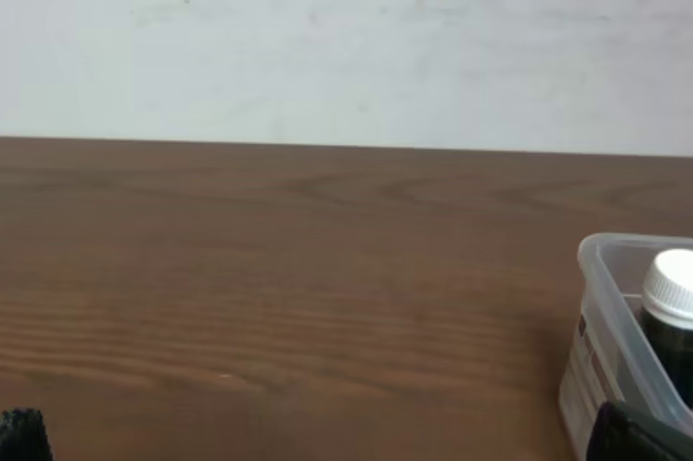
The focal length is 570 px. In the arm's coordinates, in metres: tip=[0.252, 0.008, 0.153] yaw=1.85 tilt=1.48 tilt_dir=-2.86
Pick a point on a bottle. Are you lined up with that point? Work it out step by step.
Bottle: pixel (690, 281)
Spot straight below the gripper: below the picture
Gap right in the picture ≈ 0.152 m
Gap up in the picture ≈ 0.116 m
Picture right, in the arm's axes = (cos(yaw), sin(yaw)) = (cos(1.85), sin(1.85)) = (-0.276, 0.961)
Picture up, in the arm's axes = (-sin(yaw), cos(yaw)) = (-0.961, -0.276)
Move = gap right × picture right + gap up × picture up = 0.152 × (-0.276, 0.961) + 0.116 × (-0.961, -0.276) = (-0.153, 0.114) m
Goal = tip + move = (0.252, 0.008) + (-0.153, 0.114) = (0.099, 0.122) m
Length of the move = √((-0.153)² + 0.114²) = 0.191 m
Lined up (within 0.02 m)? 0.191 ≥ 0.02, so no
